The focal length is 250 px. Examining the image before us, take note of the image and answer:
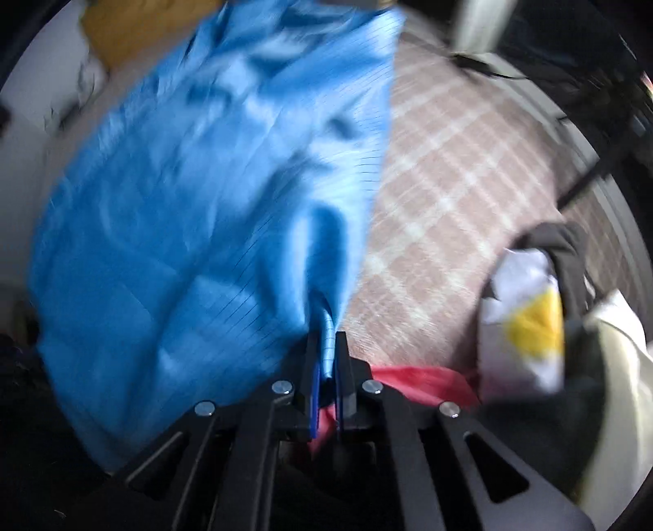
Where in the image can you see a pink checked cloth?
(457, 176)

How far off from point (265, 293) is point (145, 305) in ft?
0.33

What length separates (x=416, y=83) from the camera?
22.2 cm

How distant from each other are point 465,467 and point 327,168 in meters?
0.16

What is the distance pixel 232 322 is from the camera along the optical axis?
0.12 meters

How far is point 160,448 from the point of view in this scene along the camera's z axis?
46 mm

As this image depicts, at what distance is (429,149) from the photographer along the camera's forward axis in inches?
7.88

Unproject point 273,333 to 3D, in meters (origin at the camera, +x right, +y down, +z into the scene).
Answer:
(-0.027, 0.030, 0.121)

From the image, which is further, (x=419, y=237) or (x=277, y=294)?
(x=419, y=237)

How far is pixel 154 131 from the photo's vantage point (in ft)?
0.55

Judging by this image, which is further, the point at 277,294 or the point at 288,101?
the point at 288,101

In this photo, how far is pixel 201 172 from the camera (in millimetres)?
161

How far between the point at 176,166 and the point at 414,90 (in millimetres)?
260

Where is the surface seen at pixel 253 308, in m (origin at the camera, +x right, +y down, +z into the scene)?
(-0.038, 0.018, 0.125)

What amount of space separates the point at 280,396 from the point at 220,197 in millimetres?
138

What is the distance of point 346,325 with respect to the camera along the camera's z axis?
17.1cm

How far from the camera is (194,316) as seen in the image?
0.13 metres

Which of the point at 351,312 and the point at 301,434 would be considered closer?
the point at 301,434
